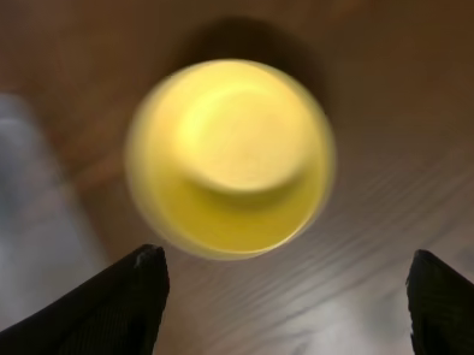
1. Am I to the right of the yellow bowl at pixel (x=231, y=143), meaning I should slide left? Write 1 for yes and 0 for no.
1
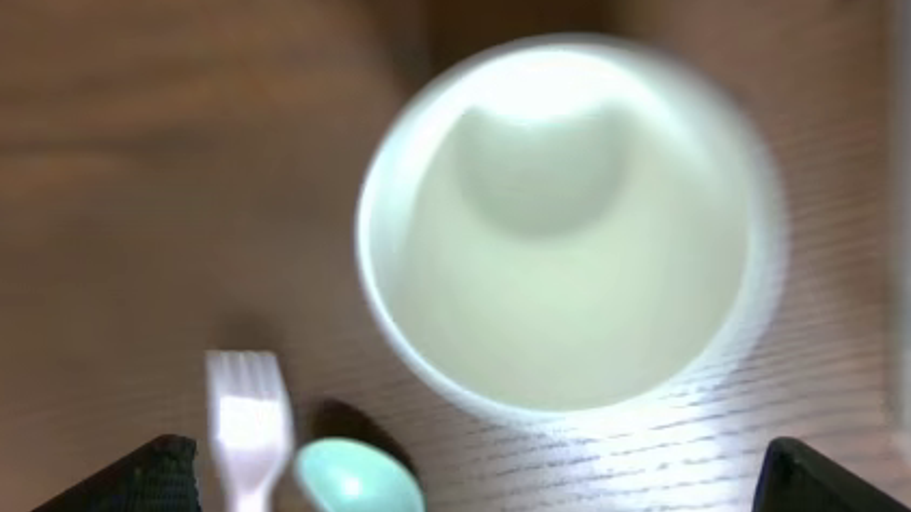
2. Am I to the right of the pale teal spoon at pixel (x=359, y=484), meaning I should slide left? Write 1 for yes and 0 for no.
1
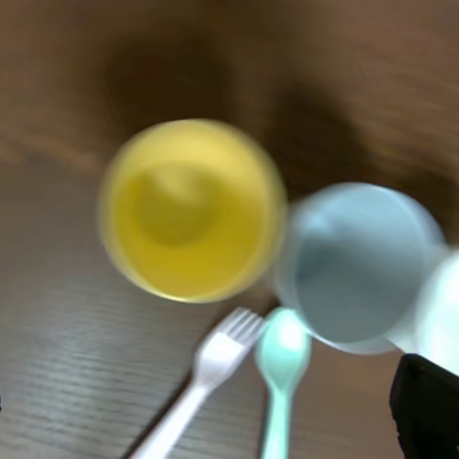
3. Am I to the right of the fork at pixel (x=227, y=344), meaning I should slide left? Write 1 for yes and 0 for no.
0
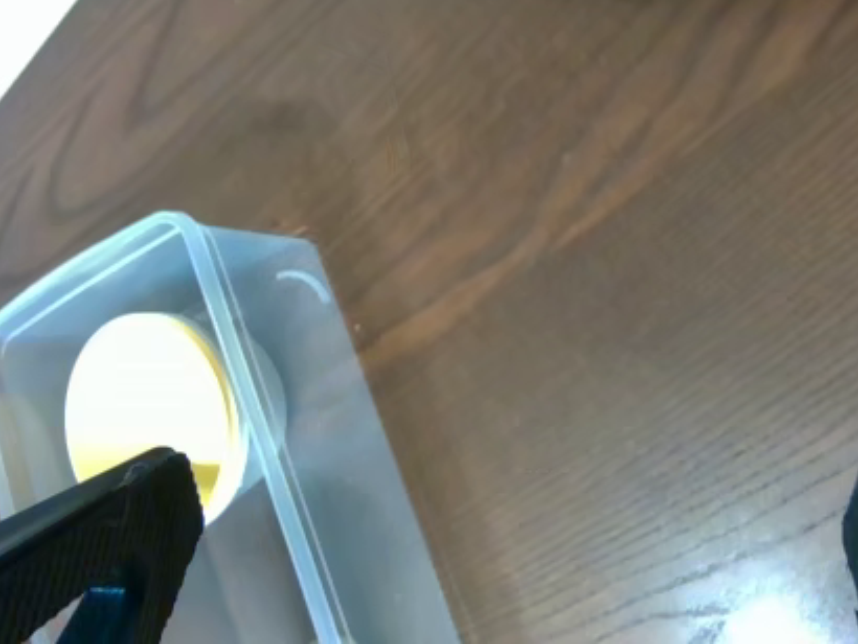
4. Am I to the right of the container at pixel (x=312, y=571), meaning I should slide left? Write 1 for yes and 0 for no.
1
